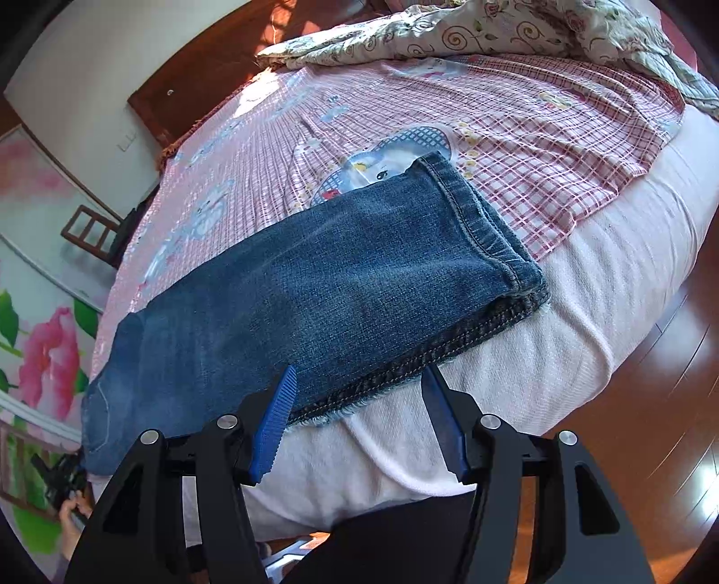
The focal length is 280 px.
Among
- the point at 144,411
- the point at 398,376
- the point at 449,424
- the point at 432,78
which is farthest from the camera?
the point at 432,78

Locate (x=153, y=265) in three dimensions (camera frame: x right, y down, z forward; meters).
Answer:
(-0.415, -0.069, 0.441)

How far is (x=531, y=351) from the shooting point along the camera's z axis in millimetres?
133

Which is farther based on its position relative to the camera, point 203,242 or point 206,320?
point 203,242

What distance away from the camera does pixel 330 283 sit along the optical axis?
183mm

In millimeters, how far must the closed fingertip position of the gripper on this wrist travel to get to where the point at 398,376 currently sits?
33

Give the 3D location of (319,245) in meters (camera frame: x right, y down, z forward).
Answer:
(-0.031, -0.042, 0.206)

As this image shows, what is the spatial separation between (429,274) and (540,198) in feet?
0.35

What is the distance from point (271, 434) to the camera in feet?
0.26

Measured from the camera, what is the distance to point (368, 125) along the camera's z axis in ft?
1.04

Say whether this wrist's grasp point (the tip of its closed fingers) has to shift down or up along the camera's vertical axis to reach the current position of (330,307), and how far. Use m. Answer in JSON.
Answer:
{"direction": "up", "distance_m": 0.032}

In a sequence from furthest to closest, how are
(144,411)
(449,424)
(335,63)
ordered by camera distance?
(335,63) > (144,411) > (449,424)

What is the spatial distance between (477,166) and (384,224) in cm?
9.9

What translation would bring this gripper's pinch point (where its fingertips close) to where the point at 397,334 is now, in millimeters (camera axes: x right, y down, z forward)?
(19, -18, 18)

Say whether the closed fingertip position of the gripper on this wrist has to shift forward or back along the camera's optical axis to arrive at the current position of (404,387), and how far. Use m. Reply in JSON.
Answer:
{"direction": "forward", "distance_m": 0.024}

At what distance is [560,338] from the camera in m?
0.13

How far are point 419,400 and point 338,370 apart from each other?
0.05m

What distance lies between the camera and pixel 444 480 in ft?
0.42

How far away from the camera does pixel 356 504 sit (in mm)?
142

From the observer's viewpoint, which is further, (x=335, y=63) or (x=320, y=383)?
(x=335, y=63)

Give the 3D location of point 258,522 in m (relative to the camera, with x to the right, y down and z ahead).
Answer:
(-0.080, 0.176, 0.156)

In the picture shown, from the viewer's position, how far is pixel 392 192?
0.20 m

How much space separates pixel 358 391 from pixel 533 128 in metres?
0.27

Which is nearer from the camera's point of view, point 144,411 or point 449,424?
point 449,424

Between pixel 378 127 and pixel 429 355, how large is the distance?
290 mm

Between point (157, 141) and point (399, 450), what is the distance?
2080 millimetres

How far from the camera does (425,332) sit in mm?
141
